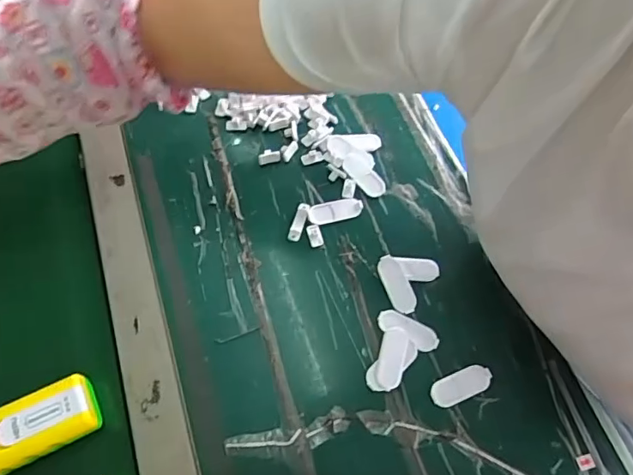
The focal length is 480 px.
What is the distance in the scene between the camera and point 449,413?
1.195ft

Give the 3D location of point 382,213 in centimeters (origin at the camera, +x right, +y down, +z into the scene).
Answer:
(6.0, -2.2, 44.0)

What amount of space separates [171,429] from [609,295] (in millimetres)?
306

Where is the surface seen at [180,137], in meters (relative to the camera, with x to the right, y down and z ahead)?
(-0.134, -0.098, 0.472)

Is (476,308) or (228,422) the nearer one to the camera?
(228,422)

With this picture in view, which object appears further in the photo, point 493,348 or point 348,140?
point 348,140

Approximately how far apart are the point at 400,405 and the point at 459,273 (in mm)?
125

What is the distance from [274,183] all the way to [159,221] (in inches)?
4.37

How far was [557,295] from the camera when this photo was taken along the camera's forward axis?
1.032 ft

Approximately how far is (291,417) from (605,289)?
229 millimetres

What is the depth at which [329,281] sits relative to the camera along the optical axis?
0.410m

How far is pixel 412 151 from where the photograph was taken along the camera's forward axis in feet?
1.560

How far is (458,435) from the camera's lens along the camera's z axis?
1.174 ft

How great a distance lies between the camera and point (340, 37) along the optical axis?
0.272 metres

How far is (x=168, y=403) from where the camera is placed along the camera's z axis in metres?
0.363

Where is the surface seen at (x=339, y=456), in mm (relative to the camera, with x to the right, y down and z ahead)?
(17, 161, 351)

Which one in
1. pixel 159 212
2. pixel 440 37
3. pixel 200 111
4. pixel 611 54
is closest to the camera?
pixel 611 54

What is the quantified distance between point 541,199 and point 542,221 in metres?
0.017

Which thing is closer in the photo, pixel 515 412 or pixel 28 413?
pixel 28 413

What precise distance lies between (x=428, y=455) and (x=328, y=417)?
3.08 inches

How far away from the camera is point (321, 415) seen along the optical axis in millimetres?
361

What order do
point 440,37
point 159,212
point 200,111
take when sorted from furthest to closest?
point 200,111 → point 159,212 → point 440,37

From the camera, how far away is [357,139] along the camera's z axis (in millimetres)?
470
